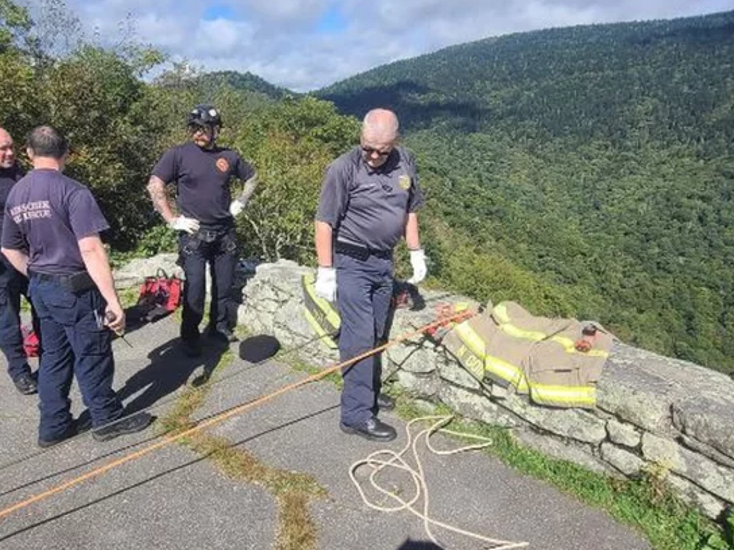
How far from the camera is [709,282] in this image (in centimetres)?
5452

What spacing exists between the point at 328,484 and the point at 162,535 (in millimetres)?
1015

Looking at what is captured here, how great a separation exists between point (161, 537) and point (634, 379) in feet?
9.57

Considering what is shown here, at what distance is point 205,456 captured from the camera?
351 centimetres

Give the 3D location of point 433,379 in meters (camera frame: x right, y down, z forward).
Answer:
(0.53, 0.84, 4.21)

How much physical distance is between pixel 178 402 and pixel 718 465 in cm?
366

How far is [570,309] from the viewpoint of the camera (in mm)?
40716

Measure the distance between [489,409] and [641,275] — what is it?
61119 millimetres

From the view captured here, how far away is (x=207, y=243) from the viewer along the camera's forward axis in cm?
460

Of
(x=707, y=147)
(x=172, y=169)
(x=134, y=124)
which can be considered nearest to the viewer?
(x=172, y=169)

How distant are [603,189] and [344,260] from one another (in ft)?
283

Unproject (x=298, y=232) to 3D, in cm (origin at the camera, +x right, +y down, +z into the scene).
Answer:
(-189, -117, 1412)

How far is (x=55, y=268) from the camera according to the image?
3.06 m

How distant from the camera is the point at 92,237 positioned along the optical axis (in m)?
2.98

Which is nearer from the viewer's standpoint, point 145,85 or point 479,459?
point 479,459

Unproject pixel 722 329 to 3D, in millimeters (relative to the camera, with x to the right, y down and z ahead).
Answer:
(30751, 4736, 47291)

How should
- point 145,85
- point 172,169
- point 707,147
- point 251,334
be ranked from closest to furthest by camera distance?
1. point 172,169
2. point 251,334
3. point 145,85
4. point 707,147

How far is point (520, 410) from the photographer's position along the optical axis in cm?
366

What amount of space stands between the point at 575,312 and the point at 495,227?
64.0 feet

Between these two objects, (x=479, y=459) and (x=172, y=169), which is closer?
(x=479, y=459)

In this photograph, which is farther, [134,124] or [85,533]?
[134,124]

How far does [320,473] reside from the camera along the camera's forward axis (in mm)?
3393

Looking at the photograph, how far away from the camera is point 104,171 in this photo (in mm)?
11199
